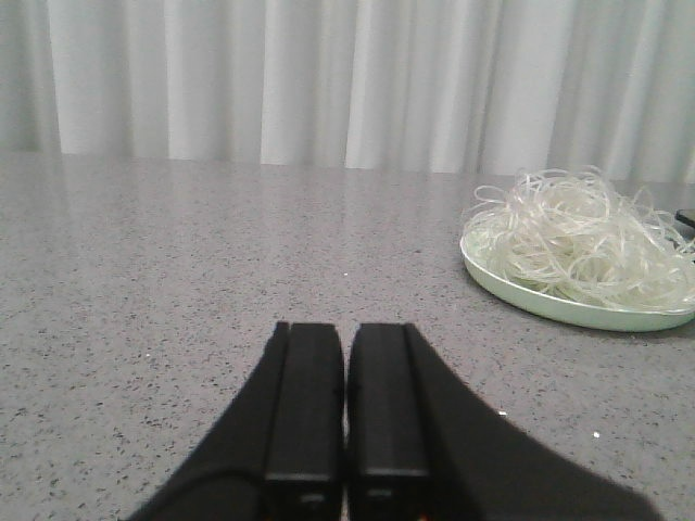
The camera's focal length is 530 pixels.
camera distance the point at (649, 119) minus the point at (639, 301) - 0.466 m
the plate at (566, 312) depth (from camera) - 0.350 m
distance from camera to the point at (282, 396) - 0.088 m
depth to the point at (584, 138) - 0.816 m
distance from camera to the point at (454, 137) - 0.791 m
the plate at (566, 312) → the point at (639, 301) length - 0.043 m
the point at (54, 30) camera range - 0.716 m
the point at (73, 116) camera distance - 0.762 m
